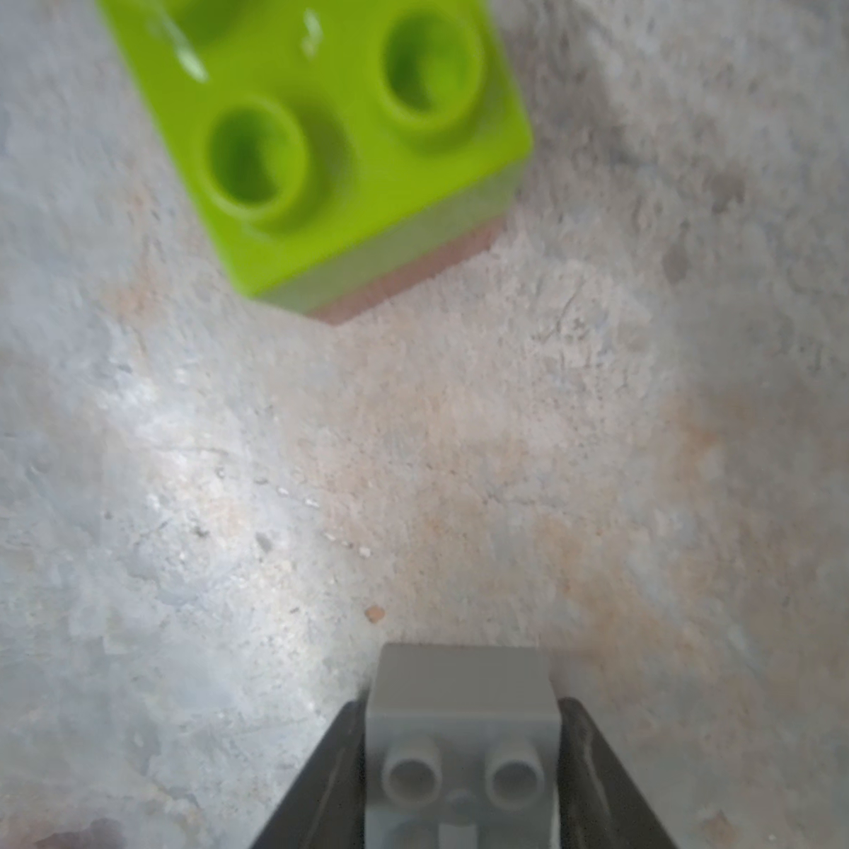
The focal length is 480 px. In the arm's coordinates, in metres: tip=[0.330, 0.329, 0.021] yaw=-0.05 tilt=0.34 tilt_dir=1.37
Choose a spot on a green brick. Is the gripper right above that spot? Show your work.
Green brick: pixel (328, 146)
Going straight down, the gripper lands at: (461, 722)
Gap right in the picture ≈ -0.016 m
Gap up in the picture ≈ 0.083 m
Picture right, in the arm's axes = (cos(yaw), sin(yaw)) = (cos(-0.05), sin(-0.05)) = (0.999, -0.050)
Picture up, in the arm's axes = (-sin(yaw), cos(yaw)) = (0.050, 0.999)
Move = gap right × picture right + gap up × picture up = -0.016 × (0.999, -0.050) + 0.083 × (0.050, 0.999) = (-0.012, 0.084) m
New position = tip + move = (0.330, 0.329) + (-0.012, 0.084) = (0.318, 0.413) m
Distance to move = √((-0.012)² + 0.084²) = 0.085 m
Lined up (within 0.02 m)? 0.085 ≥ 0.02, so no
